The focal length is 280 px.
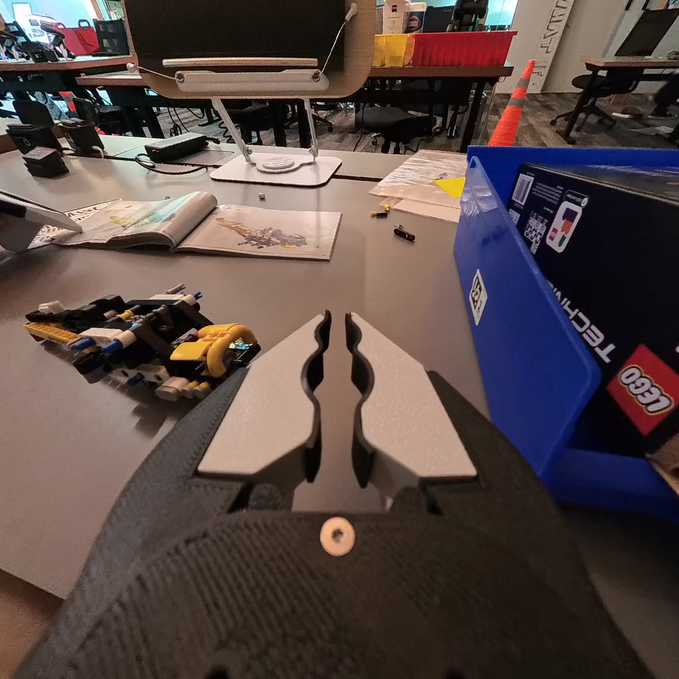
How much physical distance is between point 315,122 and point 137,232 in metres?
4.477

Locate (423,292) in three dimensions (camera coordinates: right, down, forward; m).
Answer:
(0.085, -0.048, 0.287)

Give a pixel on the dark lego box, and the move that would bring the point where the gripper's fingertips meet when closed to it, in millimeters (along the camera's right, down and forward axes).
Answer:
[606, 294], offset (144, -10, 1)

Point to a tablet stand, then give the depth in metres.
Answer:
[275,169], 0.532 metres

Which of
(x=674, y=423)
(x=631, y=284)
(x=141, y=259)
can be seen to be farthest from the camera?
(x=141, y=259)

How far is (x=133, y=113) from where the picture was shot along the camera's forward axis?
2.063m

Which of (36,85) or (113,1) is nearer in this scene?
(36,85)

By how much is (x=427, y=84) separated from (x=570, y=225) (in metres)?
1.937

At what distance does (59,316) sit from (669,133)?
545.8cm

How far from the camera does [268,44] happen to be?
380 millimetres

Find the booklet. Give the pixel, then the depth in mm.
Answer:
[257,231], 373 mm

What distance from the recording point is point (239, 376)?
9.1 centimetres

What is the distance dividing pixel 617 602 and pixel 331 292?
268mm

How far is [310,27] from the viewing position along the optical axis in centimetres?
37.0

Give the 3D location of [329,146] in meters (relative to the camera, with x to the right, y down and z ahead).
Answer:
(-0.107, -2.116, 3.131)

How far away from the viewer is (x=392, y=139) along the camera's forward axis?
2084 mm

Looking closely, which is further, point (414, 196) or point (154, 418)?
point (414, 196)

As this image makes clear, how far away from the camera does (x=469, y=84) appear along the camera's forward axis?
52.22 inches

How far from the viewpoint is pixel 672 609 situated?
0.419ft

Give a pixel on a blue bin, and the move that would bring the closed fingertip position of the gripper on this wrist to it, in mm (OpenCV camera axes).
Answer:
(514, 330), offset (95, 10, 2)

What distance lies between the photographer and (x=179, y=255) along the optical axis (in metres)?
0.345
